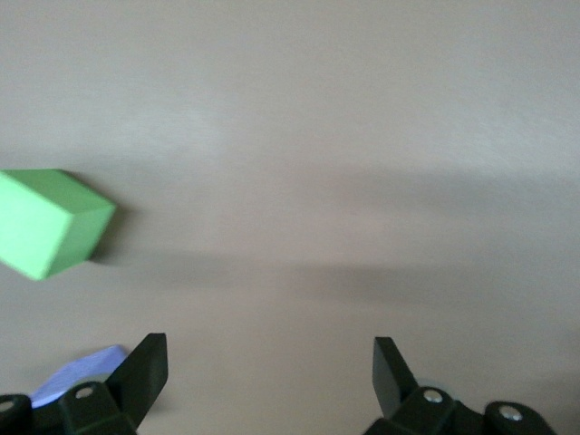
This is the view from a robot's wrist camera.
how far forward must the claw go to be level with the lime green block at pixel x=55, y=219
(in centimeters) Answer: 8.7 centimetres.
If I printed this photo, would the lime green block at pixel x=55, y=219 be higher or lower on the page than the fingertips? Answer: Higher.
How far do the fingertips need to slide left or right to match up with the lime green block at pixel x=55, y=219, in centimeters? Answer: Left 15.8 centimetres.
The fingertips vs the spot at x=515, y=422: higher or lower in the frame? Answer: Higher.
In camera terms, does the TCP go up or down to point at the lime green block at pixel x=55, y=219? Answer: Up.
